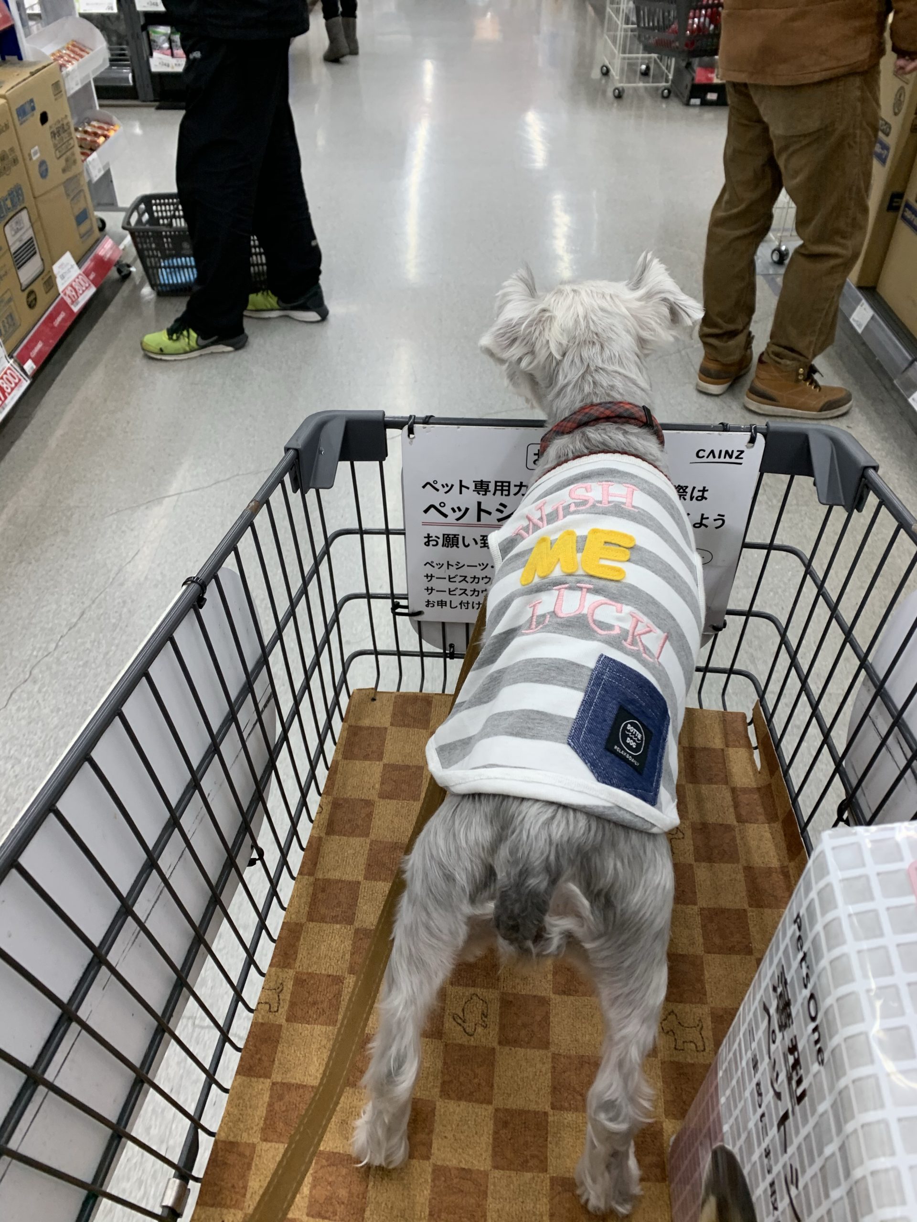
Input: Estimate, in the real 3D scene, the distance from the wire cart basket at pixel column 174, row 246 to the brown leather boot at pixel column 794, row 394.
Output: About 1.82 m
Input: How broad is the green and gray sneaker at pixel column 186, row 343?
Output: About 0.10 m
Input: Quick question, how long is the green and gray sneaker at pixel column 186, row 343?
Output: About 0.30 m
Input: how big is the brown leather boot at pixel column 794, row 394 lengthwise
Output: About 0.26 m
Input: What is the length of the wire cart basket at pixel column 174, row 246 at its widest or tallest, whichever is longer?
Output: About 0.46 m
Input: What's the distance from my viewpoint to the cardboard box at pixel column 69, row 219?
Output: About 2.83 m
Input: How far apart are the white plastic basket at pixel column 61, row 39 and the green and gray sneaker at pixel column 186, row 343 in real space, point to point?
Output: About 1.00 m
